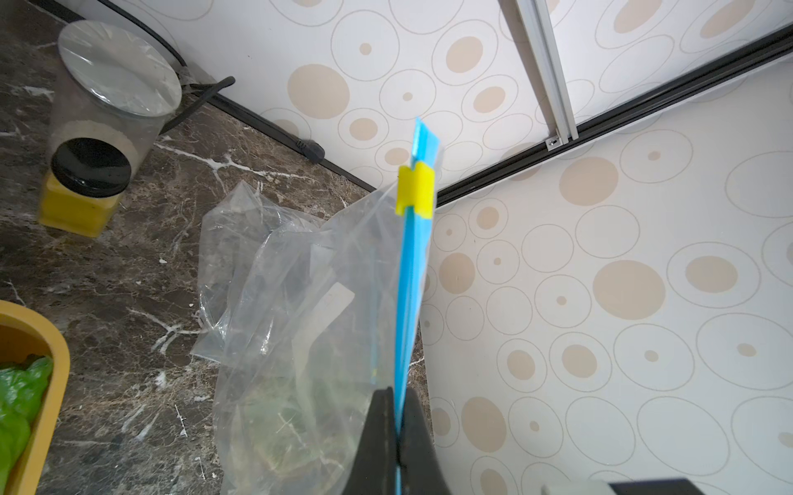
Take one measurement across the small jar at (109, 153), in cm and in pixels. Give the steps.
Physical size ≈ 17.1 cm
Opposite edges: (101, 231), (123, 30)
Size in pixels = sqrt((123 - 101)^2 + (231 - 30)^2) = 202 px
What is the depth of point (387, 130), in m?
0.583
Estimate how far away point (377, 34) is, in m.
0.408
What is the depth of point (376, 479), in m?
0.060
